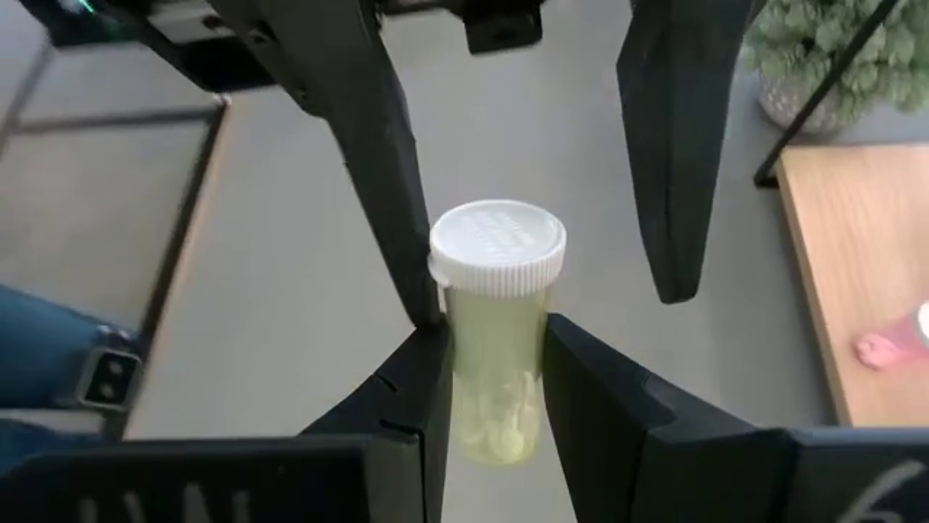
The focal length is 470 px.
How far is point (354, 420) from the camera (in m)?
0.060
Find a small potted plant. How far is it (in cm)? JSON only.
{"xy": [799, 37], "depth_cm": 33.5}
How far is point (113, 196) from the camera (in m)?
0.500
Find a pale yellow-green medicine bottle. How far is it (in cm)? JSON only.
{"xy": [498, 238], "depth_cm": 8.9}
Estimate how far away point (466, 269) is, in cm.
8.5
